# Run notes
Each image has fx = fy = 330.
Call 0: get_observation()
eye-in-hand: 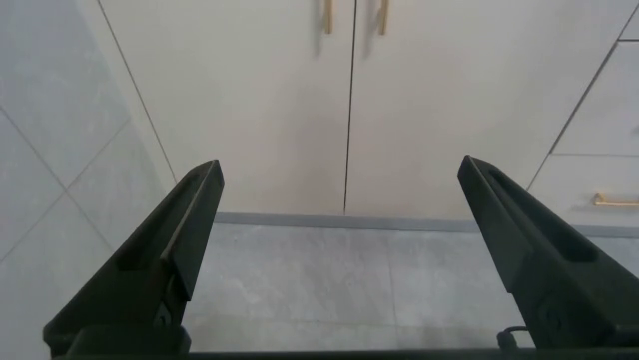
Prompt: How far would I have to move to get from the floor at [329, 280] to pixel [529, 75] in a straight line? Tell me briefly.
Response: 580 mm or so.

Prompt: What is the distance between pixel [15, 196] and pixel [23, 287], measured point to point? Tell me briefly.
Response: It's about 125 mm.

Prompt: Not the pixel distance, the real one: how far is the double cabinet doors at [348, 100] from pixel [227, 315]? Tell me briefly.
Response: About 535 mm apart.

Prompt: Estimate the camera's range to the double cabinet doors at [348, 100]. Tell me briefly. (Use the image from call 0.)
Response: Maybe 578 mm.

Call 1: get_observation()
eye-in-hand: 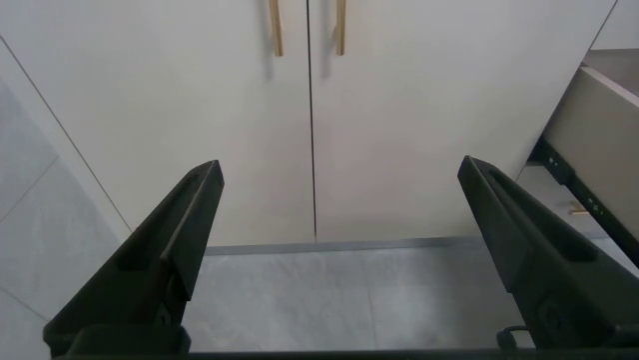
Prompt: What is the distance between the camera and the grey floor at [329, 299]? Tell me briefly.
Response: It's 737 mm away.

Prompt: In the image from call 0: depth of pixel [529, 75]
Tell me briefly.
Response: Roughly 535 mm.

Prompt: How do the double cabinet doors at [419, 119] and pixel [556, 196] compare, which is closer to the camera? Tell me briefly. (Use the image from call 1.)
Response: That's the double cabinet doors at [419, 119].

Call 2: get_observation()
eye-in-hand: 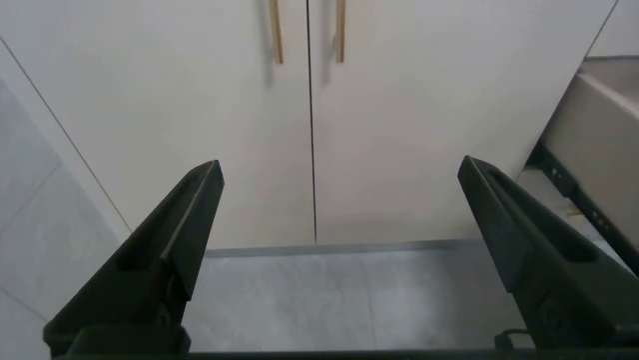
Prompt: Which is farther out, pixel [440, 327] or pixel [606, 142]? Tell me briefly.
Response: Pixel [440, 327] is deeper.

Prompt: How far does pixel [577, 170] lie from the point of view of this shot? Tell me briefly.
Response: Roughly 497 mm.

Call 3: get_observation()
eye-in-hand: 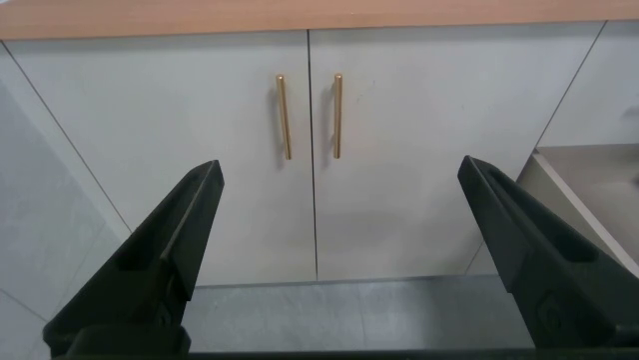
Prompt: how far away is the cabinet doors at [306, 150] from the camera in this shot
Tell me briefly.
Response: About 541 mm.

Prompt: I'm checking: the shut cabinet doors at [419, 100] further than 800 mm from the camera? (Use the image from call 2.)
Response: No

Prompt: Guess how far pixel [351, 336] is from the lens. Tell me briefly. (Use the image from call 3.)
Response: That's 840 mm.

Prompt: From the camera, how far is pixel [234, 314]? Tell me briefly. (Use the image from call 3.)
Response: That's 879 mm.

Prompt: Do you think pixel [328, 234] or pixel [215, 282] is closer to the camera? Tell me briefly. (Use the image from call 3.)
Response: The closer one is pixel [328, 234].

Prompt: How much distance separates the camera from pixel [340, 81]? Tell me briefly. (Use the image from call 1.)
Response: 465 mm from the camera.

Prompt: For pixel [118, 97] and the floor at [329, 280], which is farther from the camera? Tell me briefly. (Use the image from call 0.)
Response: It would be the floor at [329, 280].

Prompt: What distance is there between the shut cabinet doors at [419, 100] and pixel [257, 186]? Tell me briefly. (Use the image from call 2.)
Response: That's roughly 316 mm.

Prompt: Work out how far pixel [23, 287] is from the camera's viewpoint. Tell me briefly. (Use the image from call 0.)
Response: The depth is 431 mm.

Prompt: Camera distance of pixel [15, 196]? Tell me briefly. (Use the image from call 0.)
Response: The depth is 411 mm.

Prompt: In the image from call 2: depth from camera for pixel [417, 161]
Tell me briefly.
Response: Close to 579 mm.

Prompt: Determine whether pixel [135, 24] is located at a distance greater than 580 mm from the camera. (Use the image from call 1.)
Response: No

